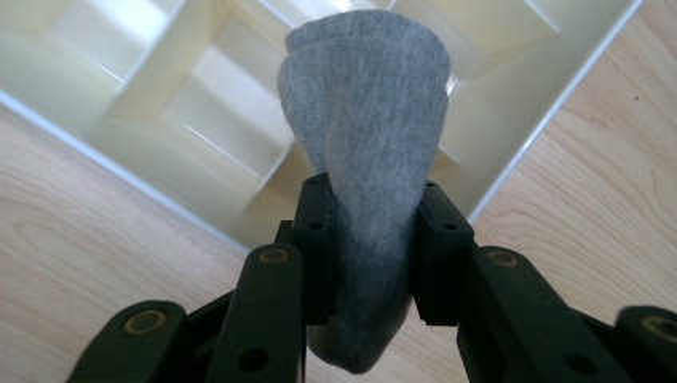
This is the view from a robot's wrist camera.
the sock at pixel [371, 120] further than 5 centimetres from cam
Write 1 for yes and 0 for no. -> 1
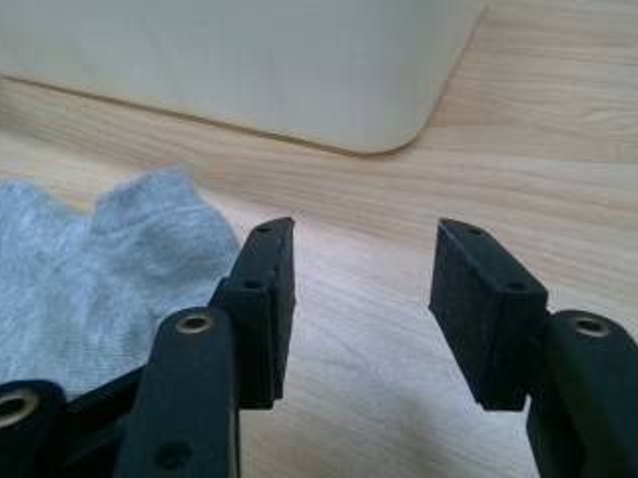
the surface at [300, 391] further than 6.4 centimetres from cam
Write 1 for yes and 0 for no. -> 1
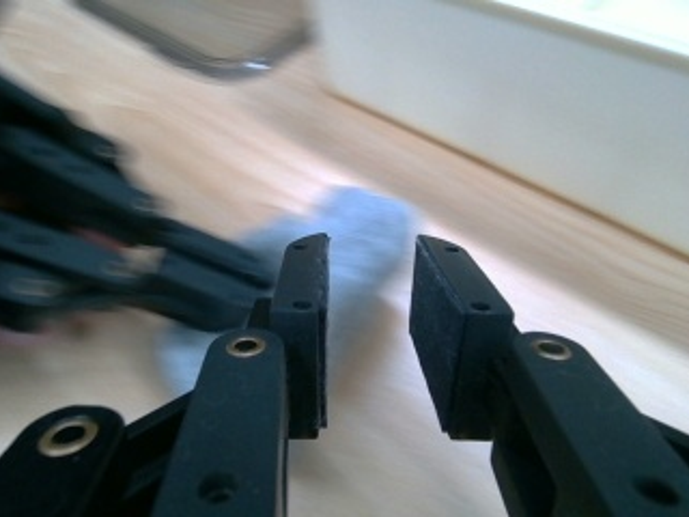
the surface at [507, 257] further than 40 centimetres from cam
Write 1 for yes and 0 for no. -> 0
